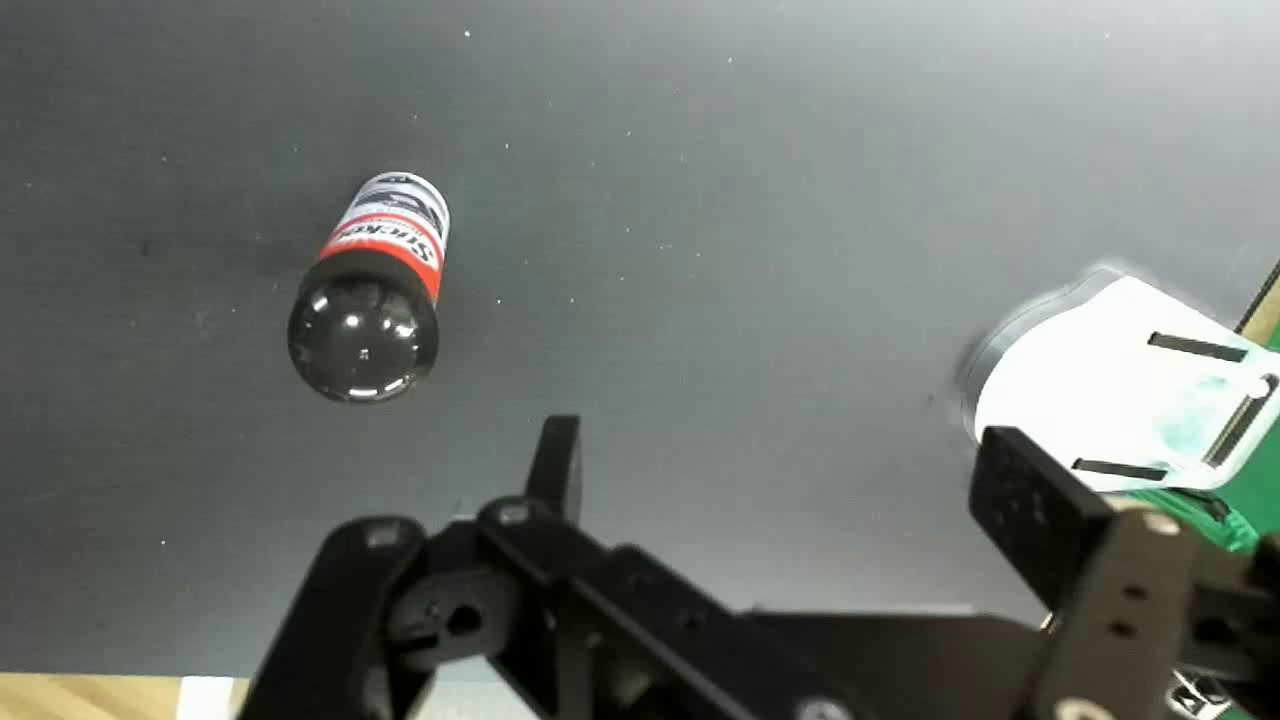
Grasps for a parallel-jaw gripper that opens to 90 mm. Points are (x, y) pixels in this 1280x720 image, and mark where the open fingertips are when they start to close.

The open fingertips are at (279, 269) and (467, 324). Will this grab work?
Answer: Yes

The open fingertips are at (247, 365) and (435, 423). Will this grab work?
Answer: No

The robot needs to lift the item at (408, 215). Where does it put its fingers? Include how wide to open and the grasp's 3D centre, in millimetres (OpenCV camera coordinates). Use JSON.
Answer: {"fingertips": [[269, 286], [465, 348]], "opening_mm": 74, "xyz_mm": [-105, -17, 283]}

